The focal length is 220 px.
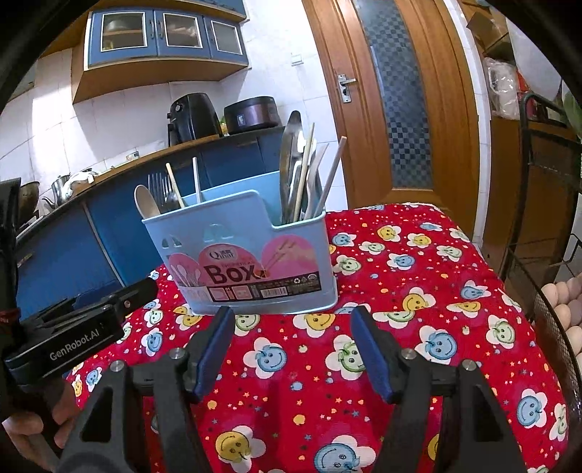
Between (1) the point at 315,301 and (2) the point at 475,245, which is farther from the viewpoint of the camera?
(2) the point at 475,245

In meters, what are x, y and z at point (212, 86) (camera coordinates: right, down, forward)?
(-0.581, -1.226, 1.236)

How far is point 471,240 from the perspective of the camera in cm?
111.1

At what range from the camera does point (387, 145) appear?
1092 mm

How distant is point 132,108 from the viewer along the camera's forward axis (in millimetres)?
788

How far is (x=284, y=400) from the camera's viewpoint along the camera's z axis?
14.7cm

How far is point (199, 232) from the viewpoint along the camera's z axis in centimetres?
19.4

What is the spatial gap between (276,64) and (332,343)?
5.173 feet

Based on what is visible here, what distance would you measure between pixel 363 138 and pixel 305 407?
1325mm

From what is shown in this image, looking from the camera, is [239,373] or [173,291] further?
[173,291]

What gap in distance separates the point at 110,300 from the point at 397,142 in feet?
4.48

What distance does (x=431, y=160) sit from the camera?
1.02 metres

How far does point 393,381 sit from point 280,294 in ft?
0.56

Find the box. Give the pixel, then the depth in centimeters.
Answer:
[251, 255], 20.0 centimeters

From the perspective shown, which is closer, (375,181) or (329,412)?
(329,412)

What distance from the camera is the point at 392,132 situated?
3.418 feet

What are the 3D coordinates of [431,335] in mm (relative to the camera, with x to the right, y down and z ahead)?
(119, 70, 153)

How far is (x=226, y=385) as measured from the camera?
164 millimetres
